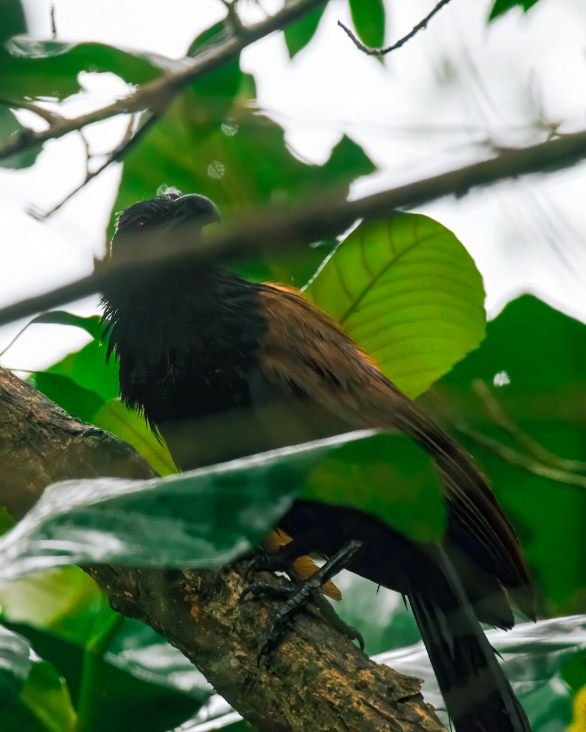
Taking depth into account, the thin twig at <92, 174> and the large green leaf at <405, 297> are 6.8 inches apart.
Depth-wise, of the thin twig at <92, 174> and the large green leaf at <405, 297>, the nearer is the thin twig.
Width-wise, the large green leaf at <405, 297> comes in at 3.2 inches.
